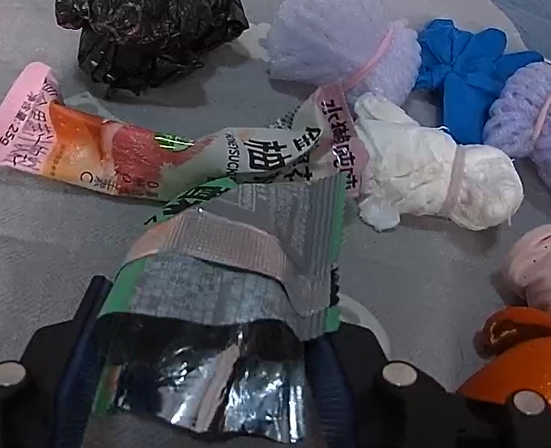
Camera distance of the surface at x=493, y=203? Roughly 16.9 centimetres.
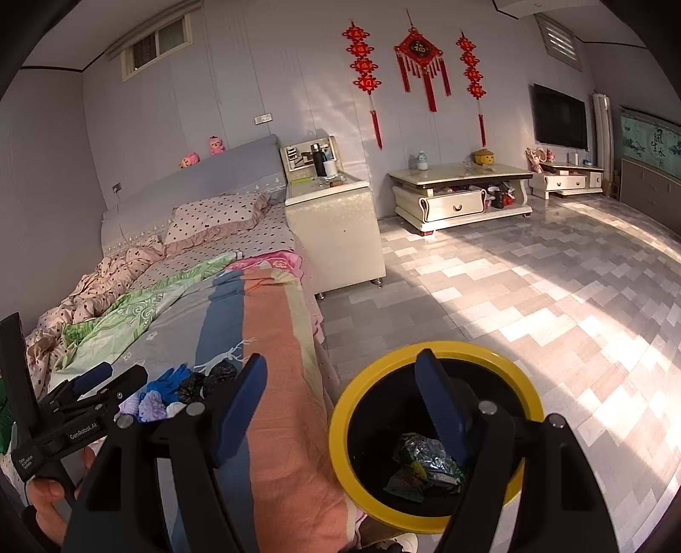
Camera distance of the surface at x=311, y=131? Roughly 203.4 centimetres.
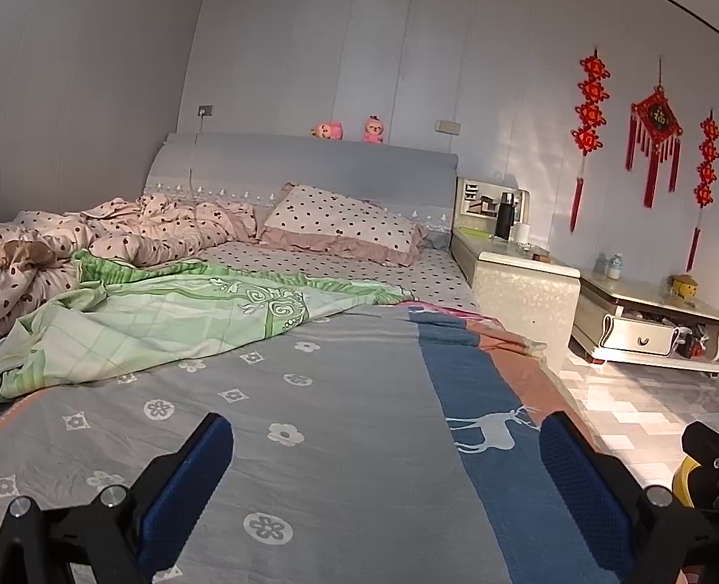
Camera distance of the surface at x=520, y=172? Roughly 231.4 centimetres.
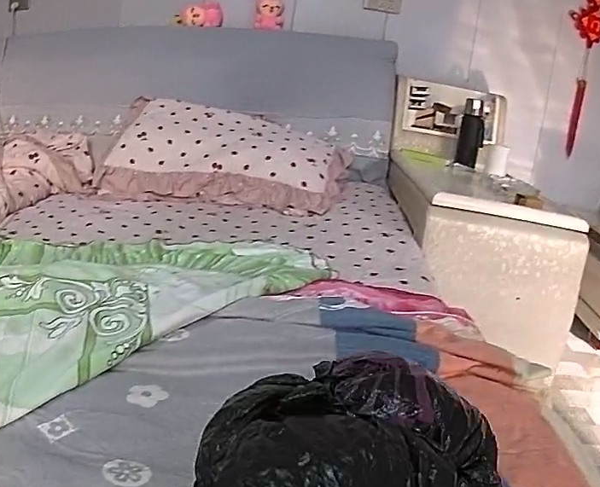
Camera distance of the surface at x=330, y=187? Roughly 161.4 centimetres.
